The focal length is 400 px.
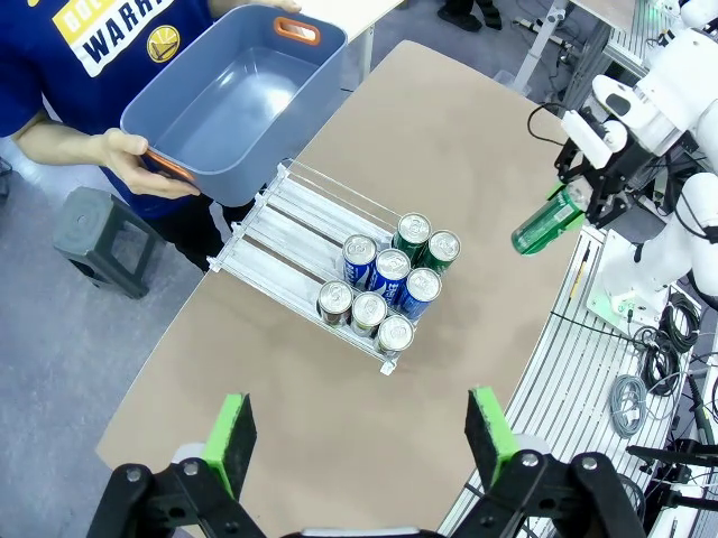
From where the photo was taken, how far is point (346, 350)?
0.691m

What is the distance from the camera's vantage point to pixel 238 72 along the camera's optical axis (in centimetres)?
57.5

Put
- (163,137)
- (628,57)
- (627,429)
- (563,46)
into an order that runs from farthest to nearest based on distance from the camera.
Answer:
(563,46) > (628,57) > (627,429) > (163,137)

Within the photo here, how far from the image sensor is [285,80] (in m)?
0.584

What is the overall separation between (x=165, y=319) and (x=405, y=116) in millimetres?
1317

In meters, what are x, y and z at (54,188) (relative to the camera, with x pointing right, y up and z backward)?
(-1.723, 0.537, -1.713)

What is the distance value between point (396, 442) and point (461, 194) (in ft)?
1.613

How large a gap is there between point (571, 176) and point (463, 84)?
0.511m

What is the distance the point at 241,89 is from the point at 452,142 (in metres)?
0.457

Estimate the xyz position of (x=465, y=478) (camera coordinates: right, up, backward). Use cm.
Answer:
(17.0, -33.2, -63.3)

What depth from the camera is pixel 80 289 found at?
5.214 ft

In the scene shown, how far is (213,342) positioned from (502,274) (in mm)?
550

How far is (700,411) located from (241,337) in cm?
95.1

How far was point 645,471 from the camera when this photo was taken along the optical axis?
30.38 inches

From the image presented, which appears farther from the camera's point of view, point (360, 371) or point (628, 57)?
point (628, 57)

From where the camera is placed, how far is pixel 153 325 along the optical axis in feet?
5.165

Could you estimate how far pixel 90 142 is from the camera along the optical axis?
0.436 m

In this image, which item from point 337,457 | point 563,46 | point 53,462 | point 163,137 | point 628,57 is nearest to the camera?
point 163,137

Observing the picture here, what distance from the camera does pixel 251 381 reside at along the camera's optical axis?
2.179ft

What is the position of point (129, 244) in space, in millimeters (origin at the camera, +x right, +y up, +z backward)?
(-1068, 186, -1602)

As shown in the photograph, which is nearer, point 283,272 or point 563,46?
point 283,272

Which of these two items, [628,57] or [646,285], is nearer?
[646,285]

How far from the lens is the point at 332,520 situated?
23.74 inches
